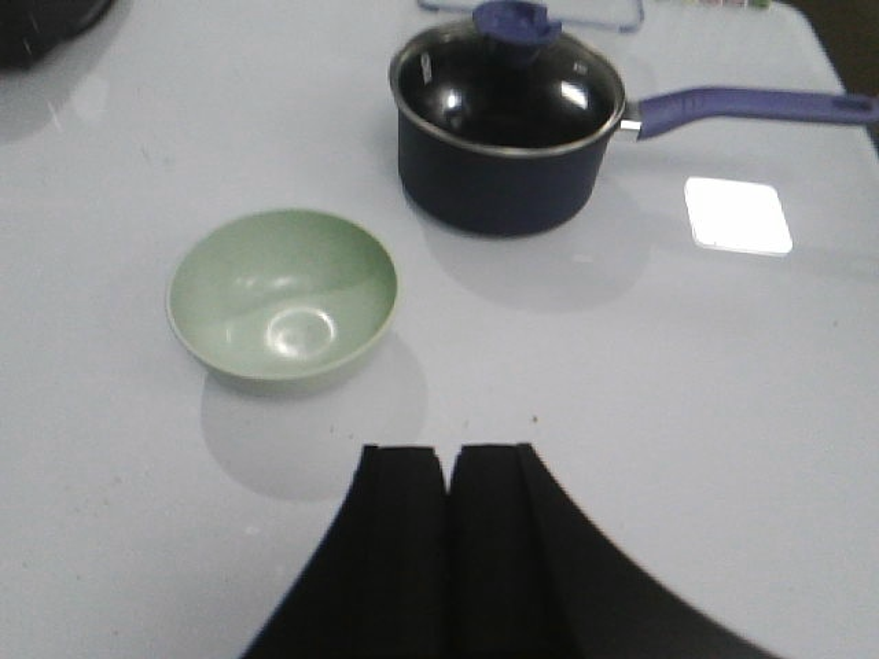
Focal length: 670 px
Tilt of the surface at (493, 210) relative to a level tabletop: 85 degrees
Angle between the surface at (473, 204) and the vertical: 5 degrees
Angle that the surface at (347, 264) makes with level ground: 74 degrees
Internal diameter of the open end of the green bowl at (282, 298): 12.9 centimetres
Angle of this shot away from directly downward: 38 degrees
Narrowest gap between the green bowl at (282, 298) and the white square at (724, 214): 25.3 centimetres
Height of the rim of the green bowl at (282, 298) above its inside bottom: 5.1 centimetres
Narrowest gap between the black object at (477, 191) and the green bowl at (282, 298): 7.6 centimetres
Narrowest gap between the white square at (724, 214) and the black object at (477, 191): 9.1 centimetres
